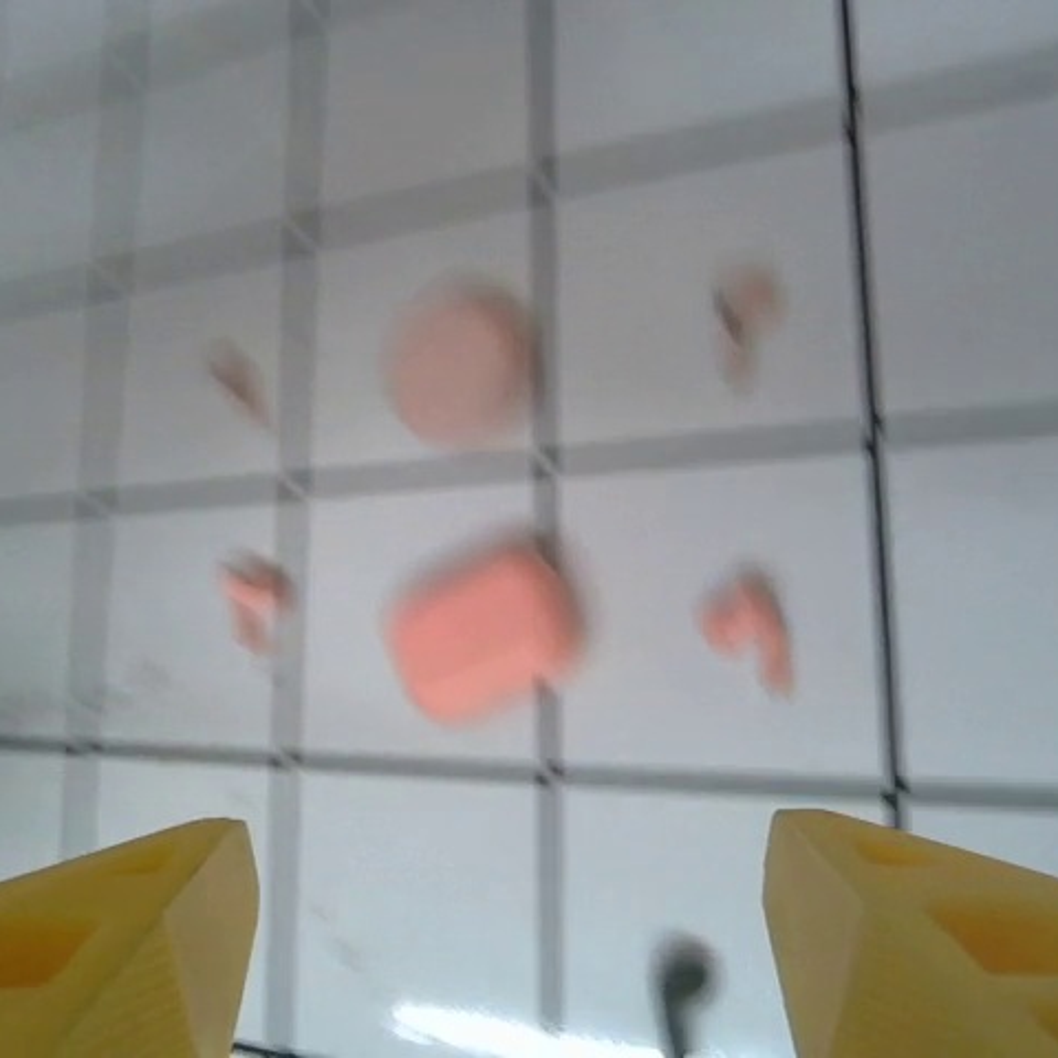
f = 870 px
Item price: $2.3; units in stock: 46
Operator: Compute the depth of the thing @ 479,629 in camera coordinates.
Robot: Close to 10.6 inches.
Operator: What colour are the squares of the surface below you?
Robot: White or pale grey
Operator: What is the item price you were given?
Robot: $2.3
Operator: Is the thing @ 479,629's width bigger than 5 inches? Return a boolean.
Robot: false
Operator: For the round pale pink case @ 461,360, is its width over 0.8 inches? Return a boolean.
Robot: true
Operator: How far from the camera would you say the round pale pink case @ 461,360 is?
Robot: It's 11.1 inches away.
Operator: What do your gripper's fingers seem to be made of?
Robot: They seem to be made of plastic.
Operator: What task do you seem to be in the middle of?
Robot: Picking up small items
